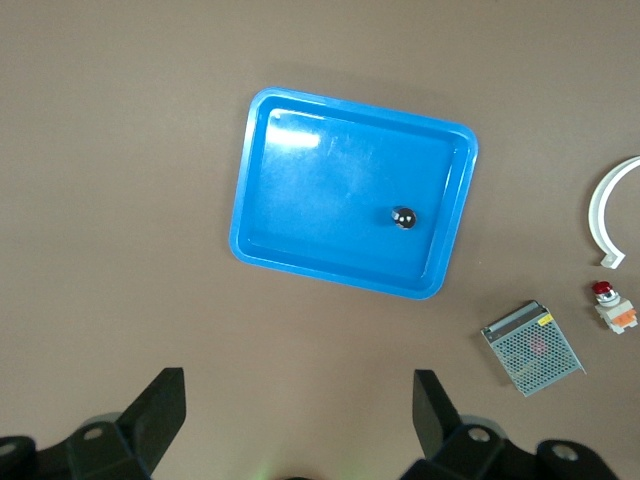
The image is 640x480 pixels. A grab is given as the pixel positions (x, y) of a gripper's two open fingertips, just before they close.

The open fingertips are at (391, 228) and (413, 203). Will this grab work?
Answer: Yes

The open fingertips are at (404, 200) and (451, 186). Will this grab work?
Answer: No

